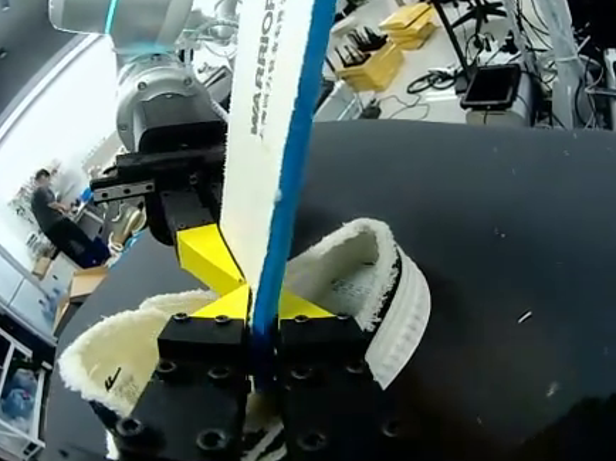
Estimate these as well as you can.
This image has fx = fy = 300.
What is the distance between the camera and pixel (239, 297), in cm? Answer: 10.2 centimetres or so.
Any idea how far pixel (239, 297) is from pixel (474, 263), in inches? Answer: approx 5.2 inches
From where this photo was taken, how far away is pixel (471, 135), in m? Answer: The camera is 0.213 metres from pixel (471, 135).
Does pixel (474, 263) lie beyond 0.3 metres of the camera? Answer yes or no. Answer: No
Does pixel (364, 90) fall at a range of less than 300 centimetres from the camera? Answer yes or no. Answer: Yes
